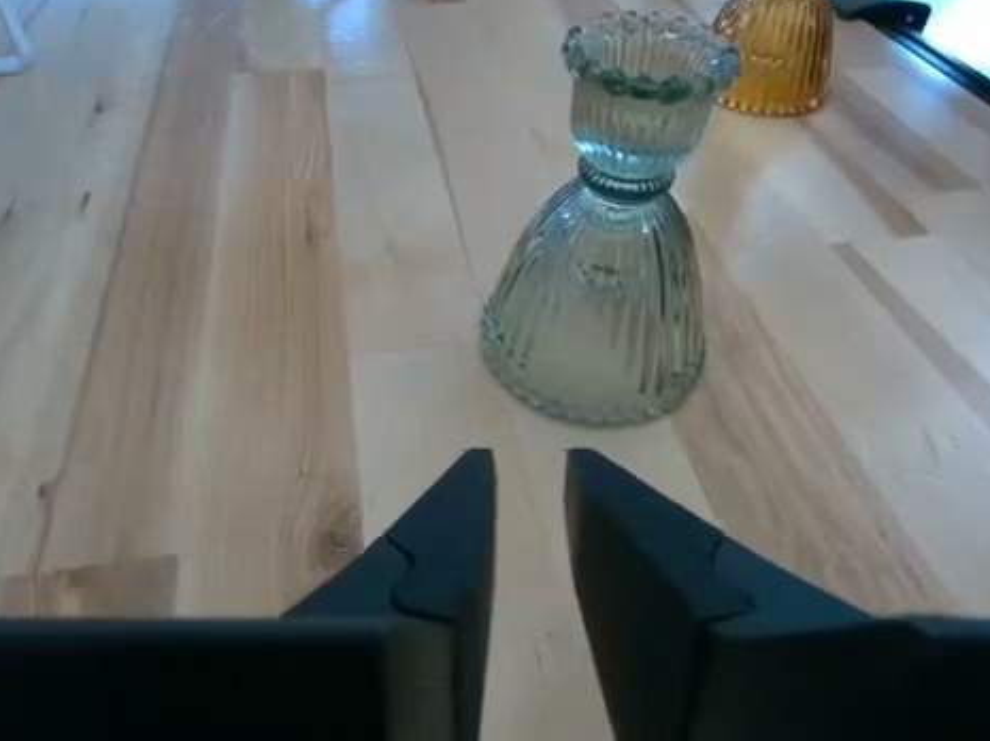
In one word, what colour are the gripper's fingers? Black
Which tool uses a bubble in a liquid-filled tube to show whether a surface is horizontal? A spirit level
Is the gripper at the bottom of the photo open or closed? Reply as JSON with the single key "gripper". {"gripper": "open"}
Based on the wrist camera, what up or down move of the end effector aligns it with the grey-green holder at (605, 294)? 0.4in up
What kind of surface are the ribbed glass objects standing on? A wooden surface
